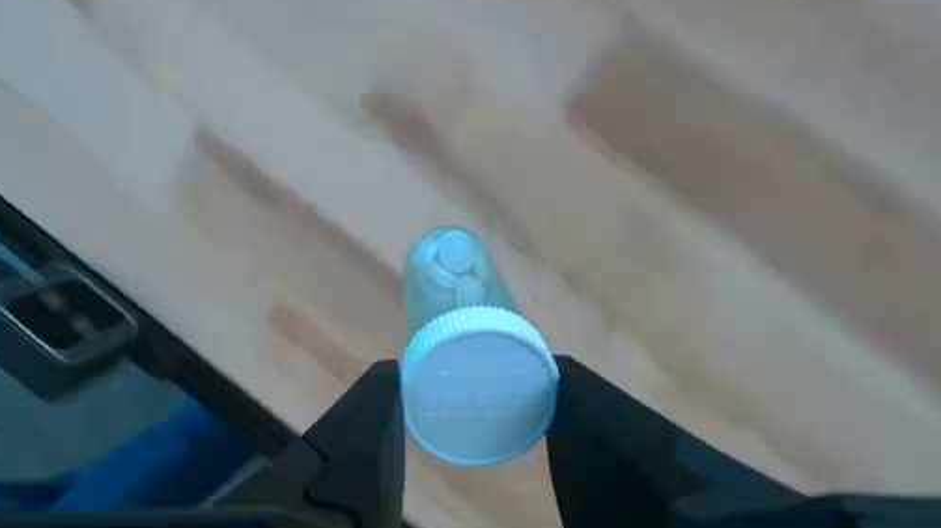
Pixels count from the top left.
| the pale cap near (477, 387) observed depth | 9.5 cm |
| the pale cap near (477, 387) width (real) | 2.4 cm |
